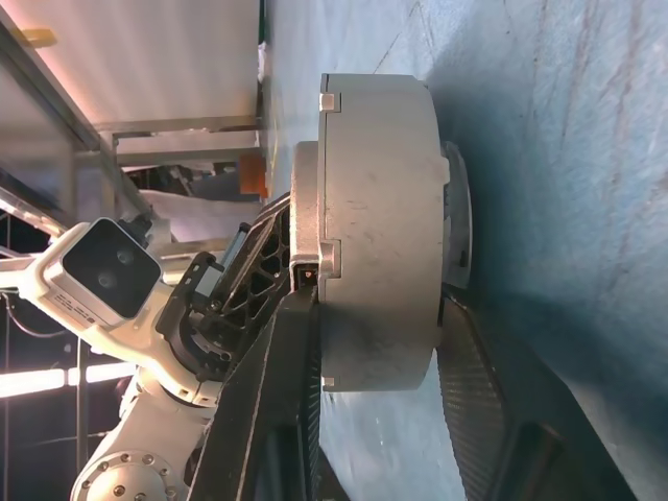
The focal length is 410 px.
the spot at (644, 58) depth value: 6.4cm
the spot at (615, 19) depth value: 6.8cm
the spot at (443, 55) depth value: 12.5cm
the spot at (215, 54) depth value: 78.7cm
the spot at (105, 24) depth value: 70.1cm
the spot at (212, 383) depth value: 18.4cm
